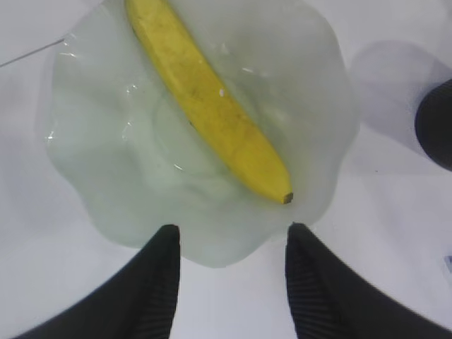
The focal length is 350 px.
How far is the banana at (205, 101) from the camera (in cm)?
27.6
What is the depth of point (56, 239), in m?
0.286
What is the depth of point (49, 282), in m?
0.280
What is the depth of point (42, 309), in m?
0.276
